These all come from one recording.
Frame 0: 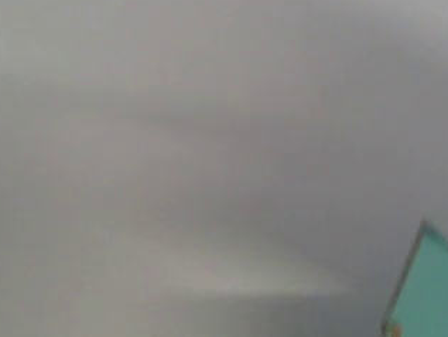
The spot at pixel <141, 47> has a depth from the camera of 23.5 cm.
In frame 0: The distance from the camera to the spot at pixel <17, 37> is 20.8 cm.
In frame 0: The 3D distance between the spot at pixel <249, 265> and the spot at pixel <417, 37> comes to 20.3 cm.
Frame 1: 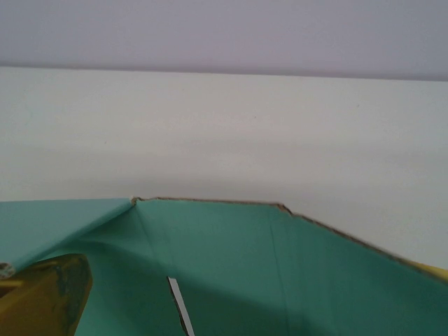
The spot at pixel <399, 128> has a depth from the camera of 32.4 cm.
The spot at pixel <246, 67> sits 44.1 cm from the camera.
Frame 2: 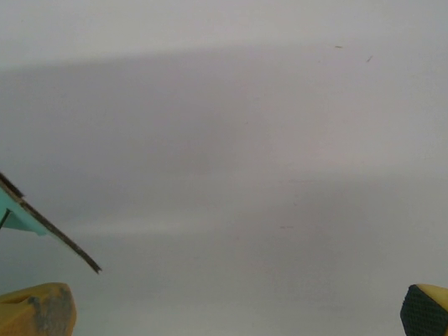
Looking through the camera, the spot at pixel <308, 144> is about 22.9 cm away.
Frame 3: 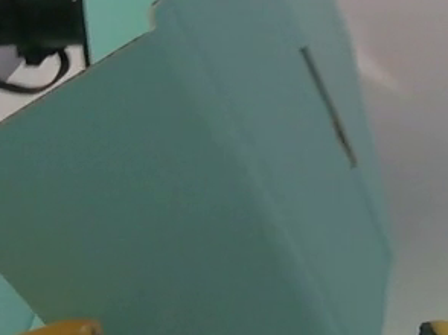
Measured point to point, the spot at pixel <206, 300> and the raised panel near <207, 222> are 1.5 cm apart.
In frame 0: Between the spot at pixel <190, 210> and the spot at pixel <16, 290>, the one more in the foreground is the spot at pixel <16, 290>.
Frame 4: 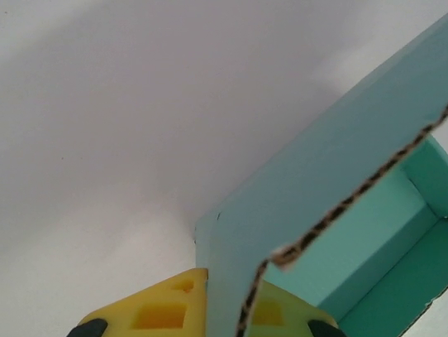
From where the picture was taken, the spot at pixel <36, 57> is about 21.2 cm away.
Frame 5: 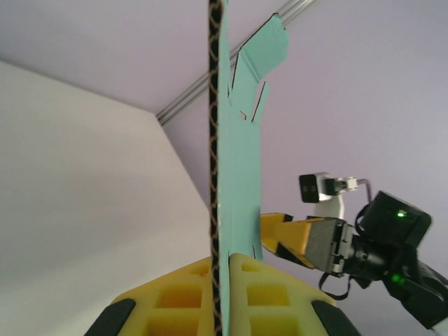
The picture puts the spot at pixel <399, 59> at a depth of 69.7 cm.
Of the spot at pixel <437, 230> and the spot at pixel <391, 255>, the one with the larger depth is the spot at pixel <437, 230>.
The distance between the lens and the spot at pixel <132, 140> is 69.0 cm.
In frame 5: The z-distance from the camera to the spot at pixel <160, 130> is 86.3 cm.
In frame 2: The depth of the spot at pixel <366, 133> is 22.6 cm.
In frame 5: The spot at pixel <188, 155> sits 92.8 cm from the camera.
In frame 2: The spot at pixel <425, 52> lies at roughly 25.3 cm from the camera.
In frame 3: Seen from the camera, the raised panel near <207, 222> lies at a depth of 10.3 cm.
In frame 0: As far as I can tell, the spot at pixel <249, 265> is 22.3 cm from the camera.
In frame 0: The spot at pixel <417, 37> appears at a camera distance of 34.6 cm.
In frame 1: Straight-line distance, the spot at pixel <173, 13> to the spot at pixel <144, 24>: 5.5 cm.
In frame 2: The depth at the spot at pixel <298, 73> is 26.2 cm.
